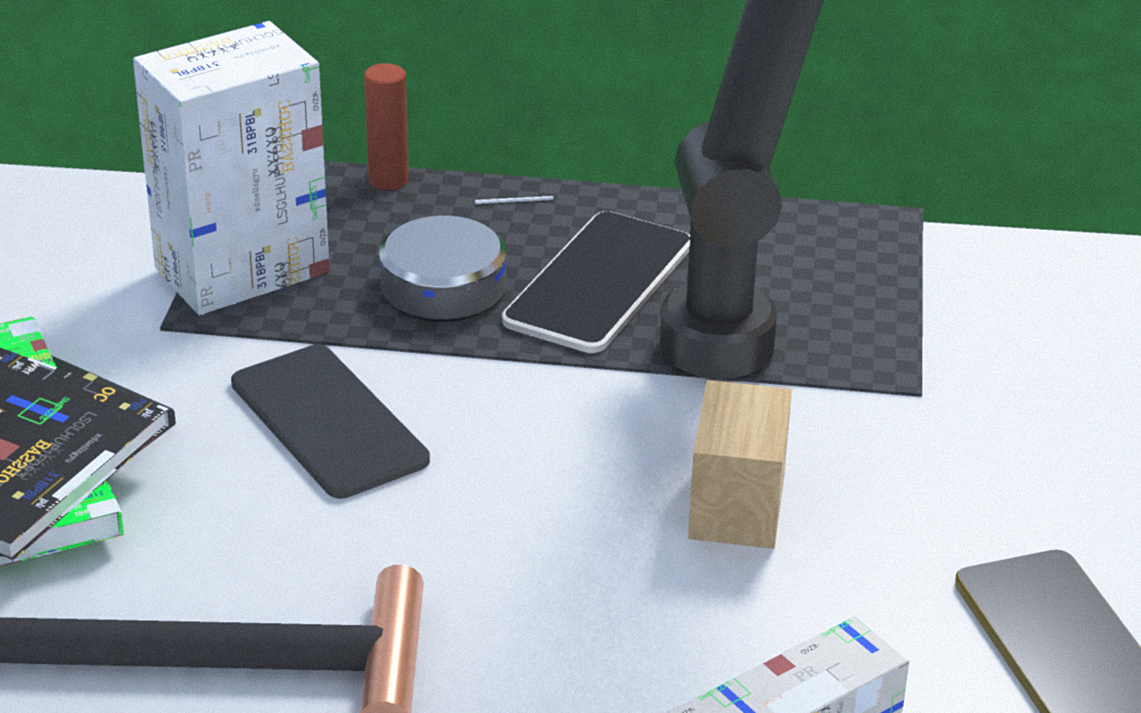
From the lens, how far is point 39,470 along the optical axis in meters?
1.344

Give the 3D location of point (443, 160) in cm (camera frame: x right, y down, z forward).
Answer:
(-11.4, -17.5, 208.2)

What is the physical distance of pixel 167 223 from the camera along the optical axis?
154.1cm

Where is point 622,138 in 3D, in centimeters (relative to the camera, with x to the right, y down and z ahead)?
(4.6, -19.2, 205.2)

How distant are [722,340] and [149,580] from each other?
0.392 m

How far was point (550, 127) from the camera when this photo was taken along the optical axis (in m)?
2.052

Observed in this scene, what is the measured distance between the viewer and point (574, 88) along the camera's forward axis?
2.027m

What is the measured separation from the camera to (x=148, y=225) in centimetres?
164.2

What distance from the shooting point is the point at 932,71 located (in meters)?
1.986

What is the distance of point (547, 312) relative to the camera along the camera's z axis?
1.541m

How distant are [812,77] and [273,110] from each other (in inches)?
25.51

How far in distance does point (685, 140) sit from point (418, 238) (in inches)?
8.28

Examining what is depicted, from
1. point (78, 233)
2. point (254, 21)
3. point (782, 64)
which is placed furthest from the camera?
point (254, 21)

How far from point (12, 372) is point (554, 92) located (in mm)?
733

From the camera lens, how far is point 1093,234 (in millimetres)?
1652

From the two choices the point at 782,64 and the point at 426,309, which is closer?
the point at 782,64

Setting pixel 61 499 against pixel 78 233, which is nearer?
pixel 61 499
